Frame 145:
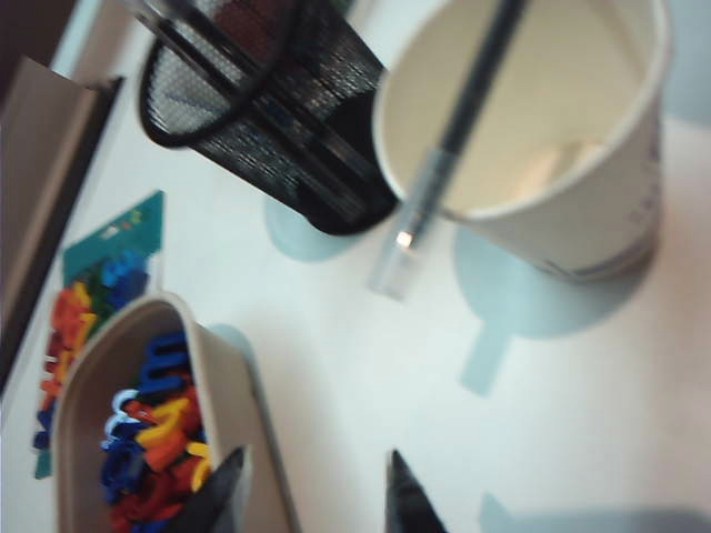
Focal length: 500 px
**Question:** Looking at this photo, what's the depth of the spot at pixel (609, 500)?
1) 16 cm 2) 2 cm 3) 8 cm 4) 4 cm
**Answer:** 1

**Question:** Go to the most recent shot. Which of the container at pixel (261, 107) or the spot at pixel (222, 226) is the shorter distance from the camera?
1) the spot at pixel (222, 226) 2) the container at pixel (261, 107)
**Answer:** 2

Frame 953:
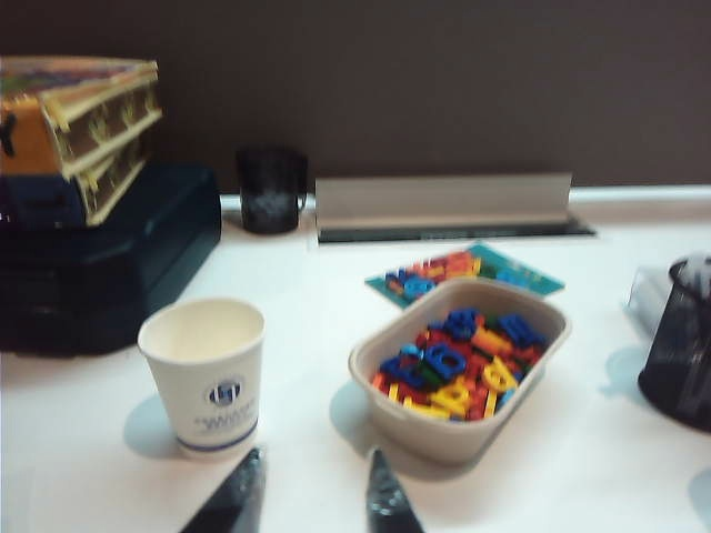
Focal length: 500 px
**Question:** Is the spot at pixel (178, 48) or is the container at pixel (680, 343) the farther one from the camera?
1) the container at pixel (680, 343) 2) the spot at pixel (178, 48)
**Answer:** 2

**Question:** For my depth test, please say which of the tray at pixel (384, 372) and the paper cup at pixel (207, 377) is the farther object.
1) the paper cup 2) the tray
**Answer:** 2

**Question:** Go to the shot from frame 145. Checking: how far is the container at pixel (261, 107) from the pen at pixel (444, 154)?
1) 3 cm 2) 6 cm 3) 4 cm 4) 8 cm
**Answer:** 4

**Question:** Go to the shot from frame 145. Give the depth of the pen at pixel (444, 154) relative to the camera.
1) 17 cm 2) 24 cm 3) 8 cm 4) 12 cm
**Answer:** 4

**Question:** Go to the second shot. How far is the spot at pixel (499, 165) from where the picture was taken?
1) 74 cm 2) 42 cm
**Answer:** 1

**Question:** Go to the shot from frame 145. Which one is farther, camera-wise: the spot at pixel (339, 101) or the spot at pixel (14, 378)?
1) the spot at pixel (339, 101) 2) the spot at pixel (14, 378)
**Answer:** 2

